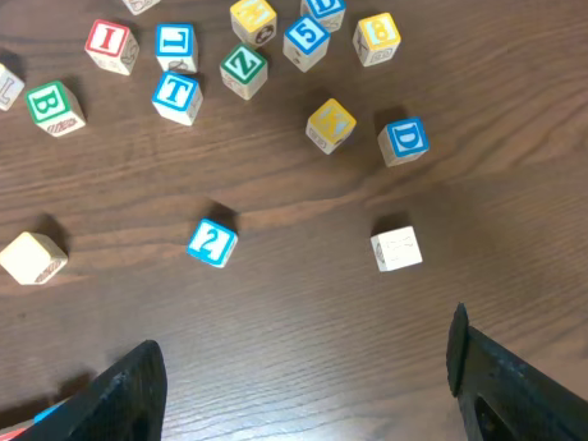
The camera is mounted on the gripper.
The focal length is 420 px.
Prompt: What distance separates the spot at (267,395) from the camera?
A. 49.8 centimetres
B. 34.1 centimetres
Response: B

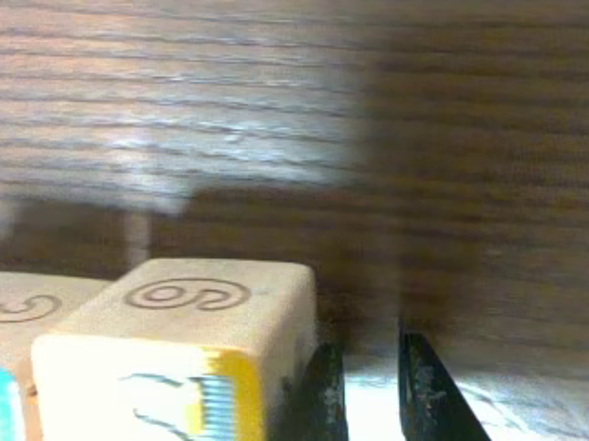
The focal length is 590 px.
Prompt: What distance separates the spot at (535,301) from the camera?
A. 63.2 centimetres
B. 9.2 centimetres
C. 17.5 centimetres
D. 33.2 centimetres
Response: B

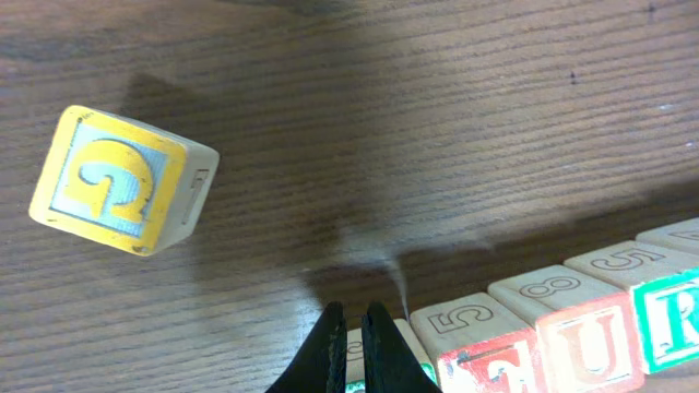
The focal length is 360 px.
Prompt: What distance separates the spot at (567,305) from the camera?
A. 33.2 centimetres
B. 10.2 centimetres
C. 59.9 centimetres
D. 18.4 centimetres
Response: B

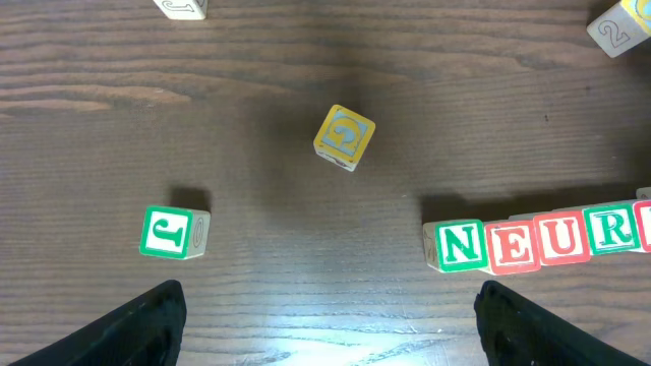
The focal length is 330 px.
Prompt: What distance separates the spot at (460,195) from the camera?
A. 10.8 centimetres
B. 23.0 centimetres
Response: B

